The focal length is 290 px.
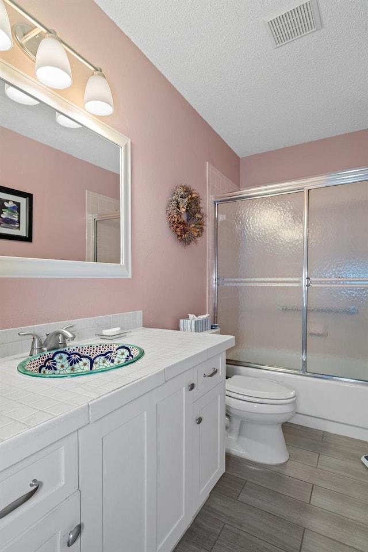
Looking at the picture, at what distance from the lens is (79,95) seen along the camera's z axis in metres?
1.33

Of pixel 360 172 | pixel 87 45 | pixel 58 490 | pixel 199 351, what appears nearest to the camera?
pixel 58 490

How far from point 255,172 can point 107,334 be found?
8.62 feet

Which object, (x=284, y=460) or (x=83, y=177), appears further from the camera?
(x=284, y=460)

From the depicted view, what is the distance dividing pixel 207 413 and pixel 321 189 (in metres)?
1.84

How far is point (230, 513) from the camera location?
1.34m

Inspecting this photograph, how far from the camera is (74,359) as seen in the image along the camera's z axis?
113 cm

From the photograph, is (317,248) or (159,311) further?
(317,248)

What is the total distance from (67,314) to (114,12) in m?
1.56

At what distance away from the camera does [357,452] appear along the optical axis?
1.84 m

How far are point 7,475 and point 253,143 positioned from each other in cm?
315

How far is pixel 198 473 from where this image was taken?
122cm

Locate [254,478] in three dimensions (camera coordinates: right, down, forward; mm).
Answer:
(388, 1115, 1588)

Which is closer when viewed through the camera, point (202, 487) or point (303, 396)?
point (202, 487)

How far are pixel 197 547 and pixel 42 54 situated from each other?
2017 millimetres

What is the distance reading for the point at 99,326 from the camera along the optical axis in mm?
1411

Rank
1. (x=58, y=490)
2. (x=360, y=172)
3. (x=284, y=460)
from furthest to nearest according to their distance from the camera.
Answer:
(x=360, y=172) > (x=284, y=460) > (x=58, y=490)

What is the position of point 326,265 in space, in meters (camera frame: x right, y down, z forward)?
(1.08, -0.08, 2.20)

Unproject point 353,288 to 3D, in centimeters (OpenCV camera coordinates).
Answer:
(124, 9, 211)

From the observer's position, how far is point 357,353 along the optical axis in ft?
6.88

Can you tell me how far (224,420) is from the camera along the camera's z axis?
1.46 metres

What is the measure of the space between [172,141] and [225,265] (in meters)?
1.16

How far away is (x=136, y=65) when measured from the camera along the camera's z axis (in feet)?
5.61
